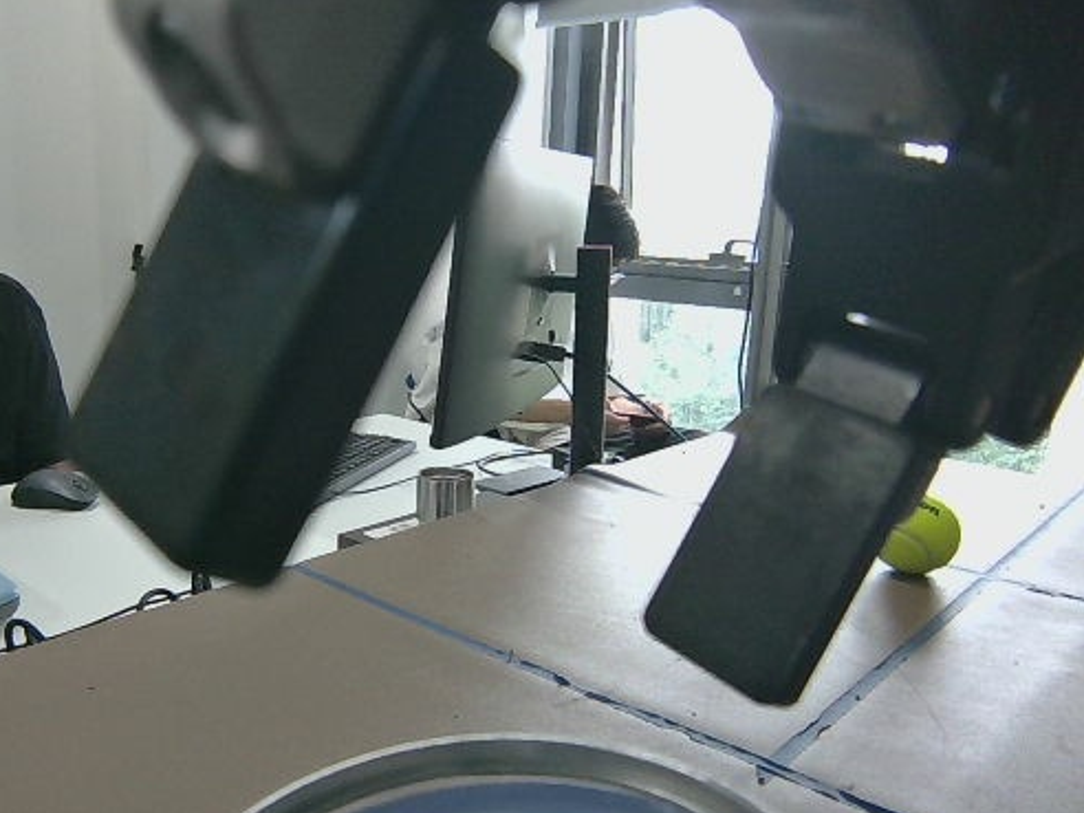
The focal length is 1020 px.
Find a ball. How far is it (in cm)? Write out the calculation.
Pixel: (924, 545)
Edge pixels: (897, 570), (951, 512)
Size in pixels = √((951 − 897)² + (570 − 512)²) = 79 px
Real size ≈ 6.1 cm
Depth = focal length × real size ÷ size in pixels = 1020 × 6.1 ÷ 79 = 78.8 cm
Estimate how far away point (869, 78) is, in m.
0.127
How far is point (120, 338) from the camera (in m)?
0.124
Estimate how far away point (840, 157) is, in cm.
15.0
